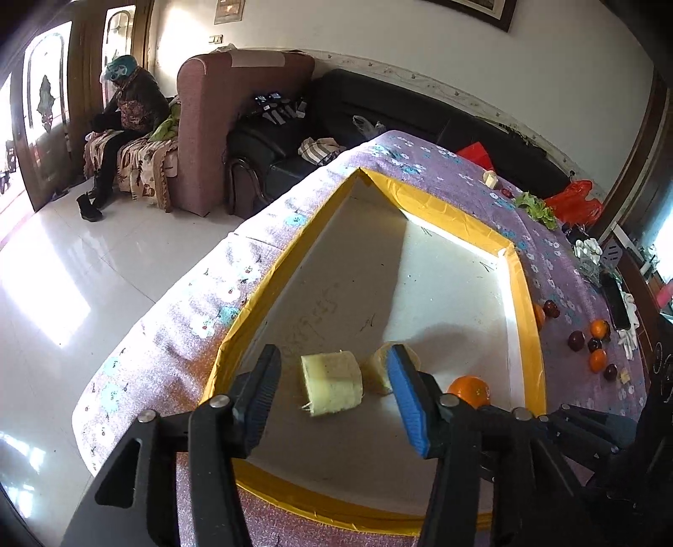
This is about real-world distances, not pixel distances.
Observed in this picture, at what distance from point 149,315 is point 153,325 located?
12 mm

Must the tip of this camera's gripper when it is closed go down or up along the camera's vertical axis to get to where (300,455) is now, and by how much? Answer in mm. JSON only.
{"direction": "down", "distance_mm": 66}

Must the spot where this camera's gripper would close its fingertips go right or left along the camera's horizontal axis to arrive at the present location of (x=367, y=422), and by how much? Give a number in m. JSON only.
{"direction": "right", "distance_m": 0.021}

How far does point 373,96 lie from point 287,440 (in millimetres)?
1633

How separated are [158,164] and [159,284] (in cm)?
66.6

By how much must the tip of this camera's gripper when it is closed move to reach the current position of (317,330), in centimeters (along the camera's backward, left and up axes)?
(-5.5, 1.3, 0.0)

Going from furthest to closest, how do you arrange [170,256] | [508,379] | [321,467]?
[170,256]
[508,379]
[321,467]

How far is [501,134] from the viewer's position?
1.120m

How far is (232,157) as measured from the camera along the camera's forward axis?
1.139 metres

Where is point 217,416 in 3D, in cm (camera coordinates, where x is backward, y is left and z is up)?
(-6.9, 3.8, -4.3)

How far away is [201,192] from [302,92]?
2.973ft

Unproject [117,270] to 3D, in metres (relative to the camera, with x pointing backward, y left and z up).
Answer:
(-0.991, 1.131, 0.064)

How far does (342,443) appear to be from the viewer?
0.137m

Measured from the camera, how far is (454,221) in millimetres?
295

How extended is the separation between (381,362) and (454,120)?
155.2 cm

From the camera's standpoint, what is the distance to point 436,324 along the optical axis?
215 millimetres

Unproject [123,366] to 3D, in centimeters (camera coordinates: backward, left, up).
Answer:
(-12.5, 14.3, -5.6)

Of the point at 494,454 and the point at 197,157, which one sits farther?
the point at 197,157

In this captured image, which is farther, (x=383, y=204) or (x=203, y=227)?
(x=203, y=227)

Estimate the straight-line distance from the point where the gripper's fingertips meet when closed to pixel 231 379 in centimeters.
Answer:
6.3

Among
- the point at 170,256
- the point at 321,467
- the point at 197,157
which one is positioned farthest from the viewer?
the point at 170,256

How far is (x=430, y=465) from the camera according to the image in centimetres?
13.4

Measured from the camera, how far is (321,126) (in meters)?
1.300

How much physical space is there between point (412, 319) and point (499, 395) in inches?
4.31

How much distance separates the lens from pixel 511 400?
0.575ft

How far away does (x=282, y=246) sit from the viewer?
0.225 metres

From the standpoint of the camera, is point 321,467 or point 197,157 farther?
point 197,157
